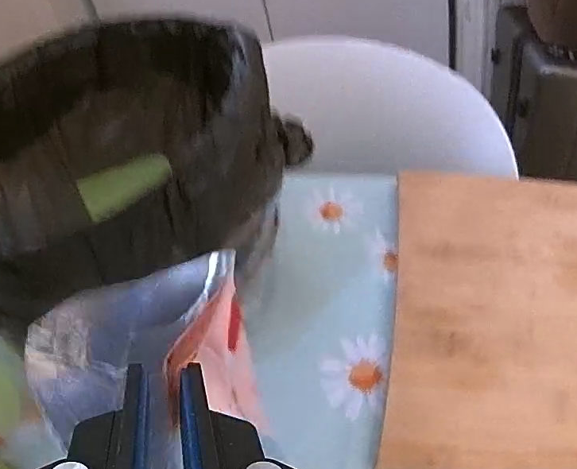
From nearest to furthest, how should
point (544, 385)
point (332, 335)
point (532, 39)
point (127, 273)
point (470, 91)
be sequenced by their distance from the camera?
point (127, 273)
point (544, 385)
point (332, 335)
point (470, 91)
point (532, 39)

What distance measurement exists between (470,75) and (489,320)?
1042mm

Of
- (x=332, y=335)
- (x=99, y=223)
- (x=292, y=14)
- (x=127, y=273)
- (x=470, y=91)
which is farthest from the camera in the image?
(x=292, y=14)

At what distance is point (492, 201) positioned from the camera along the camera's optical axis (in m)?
0.389

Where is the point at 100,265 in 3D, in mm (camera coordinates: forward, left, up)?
(198, 80, -13)

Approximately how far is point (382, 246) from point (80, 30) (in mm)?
292

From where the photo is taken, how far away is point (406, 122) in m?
0.470

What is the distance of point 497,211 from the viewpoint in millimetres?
381

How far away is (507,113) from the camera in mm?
957

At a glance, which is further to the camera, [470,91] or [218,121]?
[470,91]

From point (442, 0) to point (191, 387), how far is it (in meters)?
1.319

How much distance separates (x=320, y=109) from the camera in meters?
0.495

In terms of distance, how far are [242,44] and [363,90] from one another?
261mm

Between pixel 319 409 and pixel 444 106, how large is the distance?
30.7 cm

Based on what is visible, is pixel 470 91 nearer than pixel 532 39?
Yes

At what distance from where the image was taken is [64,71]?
34.6 cm

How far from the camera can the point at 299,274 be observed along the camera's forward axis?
0.385 metres

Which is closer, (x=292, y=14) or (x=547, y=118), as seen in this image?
(x=547, y=118)

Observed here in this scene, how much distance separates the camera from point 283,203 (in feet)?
1.442

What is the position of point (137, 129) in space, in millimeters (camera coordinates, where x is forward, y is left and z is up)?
(398, 126, 91)

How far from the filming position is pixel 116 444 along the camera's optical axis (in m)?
0.081

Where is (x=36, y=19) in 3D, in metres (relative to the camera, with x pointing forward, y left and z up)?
(0.804, 0.468, 0.438)

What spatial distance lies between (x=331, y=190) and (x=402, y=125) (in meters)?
0.106
